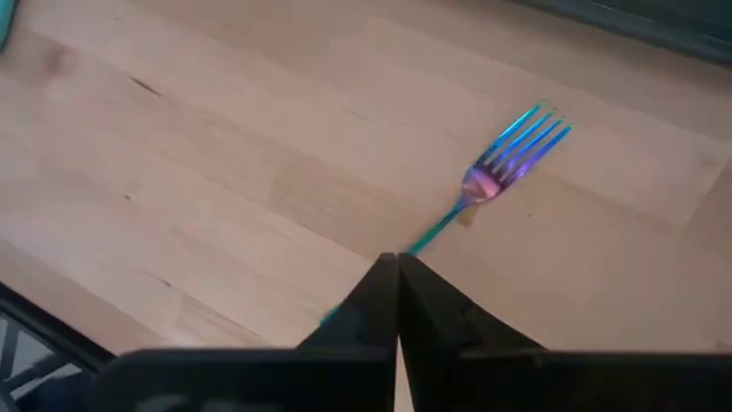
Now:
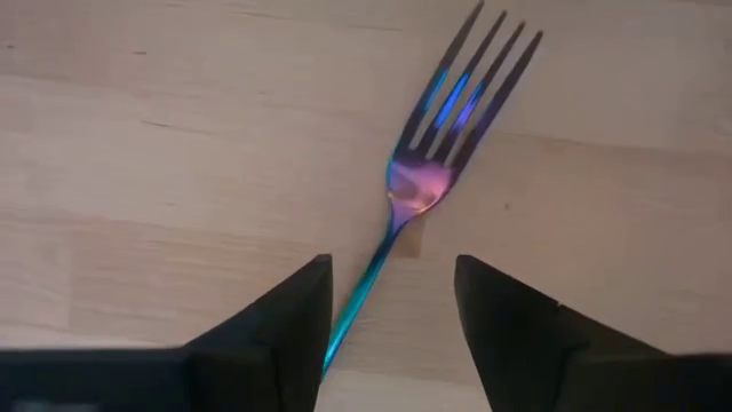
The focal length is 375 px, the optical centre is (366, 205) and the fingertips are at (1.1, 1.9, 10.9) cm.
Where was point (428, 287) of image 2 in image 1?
[468, 244]
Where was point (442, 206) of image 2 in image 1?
[491, 202]
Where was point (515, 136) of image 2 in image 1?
[548, 176]
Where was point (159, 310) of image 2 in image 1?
[313, 210]
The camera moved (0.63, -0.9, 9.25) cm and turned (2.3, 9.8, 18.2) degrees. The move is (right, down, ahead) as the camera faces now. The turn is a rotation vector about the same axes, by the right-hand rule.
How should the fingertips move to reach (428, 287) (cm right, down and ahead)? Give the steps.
In image 1: (468, 244)
Lens distortion: small
Corrected for the turn = (468, 244) rotated by (-2.3, -9.8, -18.2) degrees = (412, 235)
Parallax in y = 235 − 287 = -52 px
Pixels from centre = 235 − 205 = 30 px
Depth = (focal length × move down − pixels from centre × move ahead) ÷ parallax = (375 × (-0.9) − 30 × 9.25) ÷ (-52) = (-337.5 − 277.5) ÷ (-52) = -615 ÷ (-52) = 11.8 cm
Right of the camera = (x − centre x) × depth ÷ focal length = (428 − 366) × 11.8 ÷ 375 = 2.0 cm
Down from the camera = (y − centre y) × depth ÷ focal length = (287 − 205) × 11.8 ÷ 375 = 2.6 cm
Offset = (right, down, depth) − fingertips = (2.0, 2.6, 11.8) − (1.1, 1.9, 10.9) = (0.9, 0.7, 0.9) cm
If I closed now, would that point be between the fingertips? maybe
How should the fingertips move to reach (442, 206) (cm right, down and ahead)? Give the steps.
In image 1: (491, 202)
Lens distortion: small, but there's too little parallax to triangulate reliably
Estimated depth ≈ 11.4 cm
Right of the camera = (x − centre x) × depth ÷ focal length = (442 − 366) × 11.4 ÷ 375 = 2.3 cm
Down from the camera = (y − centre y) × depth ÷ focal length = (206 − 205) × 11.4 ÷ 375 = 0.0 cm
Offset = (right, down, depth) − fingertips = (2.3, 0.0, 11.4) − (1.1, 1.9, 10.9) = (1.2, -1.9, 0.5) cm
If I closed now, would that point be between the fingertips? maybe
